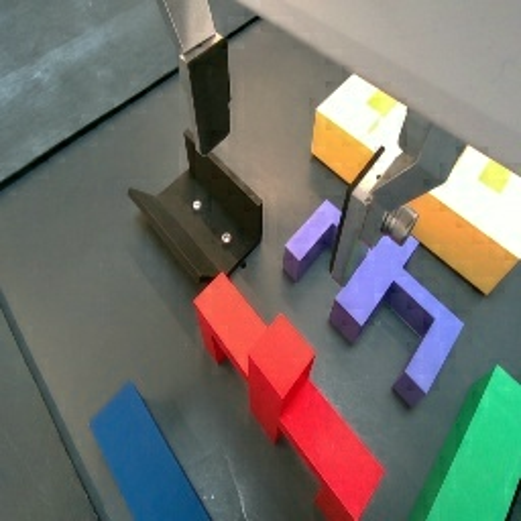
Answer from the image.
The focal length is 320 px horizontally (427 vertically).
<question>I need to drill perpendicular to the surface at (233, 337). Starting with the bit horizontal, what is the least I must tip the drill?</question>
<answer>89 degrees</answer>
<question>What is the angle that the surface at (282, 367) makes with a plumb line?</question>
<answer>88 degrees</answer>
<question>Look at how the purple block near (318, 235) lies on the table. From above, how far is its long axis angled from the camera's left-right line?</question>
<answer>45 degrees</answer>
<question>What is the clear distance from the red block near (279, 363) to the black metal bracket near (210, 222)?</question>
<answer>9.2 cm</answer>
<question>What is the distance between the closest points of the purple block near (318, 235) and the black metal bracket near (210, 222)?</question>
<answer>3.2 cm</answer>
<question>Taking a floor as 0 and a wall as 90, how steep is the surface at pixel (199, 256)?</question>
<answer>49 degrees</answer>
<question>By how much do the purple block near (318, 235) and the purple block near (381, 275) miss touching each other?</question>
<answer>3.7 cm</answer>
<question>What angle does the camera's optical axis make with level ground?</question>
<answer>56 degrees</answer>
